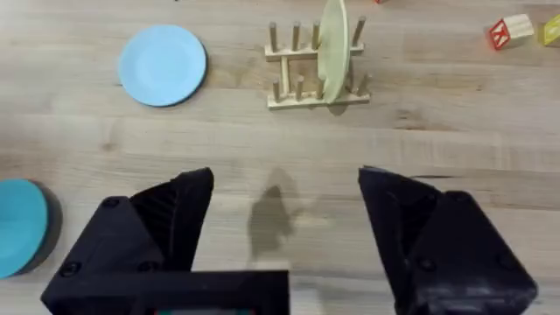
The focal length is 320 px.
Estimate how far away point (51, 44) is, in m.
0.44
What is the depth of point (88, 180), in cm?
39.8
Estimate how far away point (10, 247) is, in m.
0.38
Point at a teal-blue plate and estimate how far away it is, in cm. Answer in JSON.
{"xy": [17, 227], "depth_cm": 38.4}
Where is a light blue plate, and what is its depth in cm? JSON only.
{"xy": [164, 63], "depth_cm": 42.2}
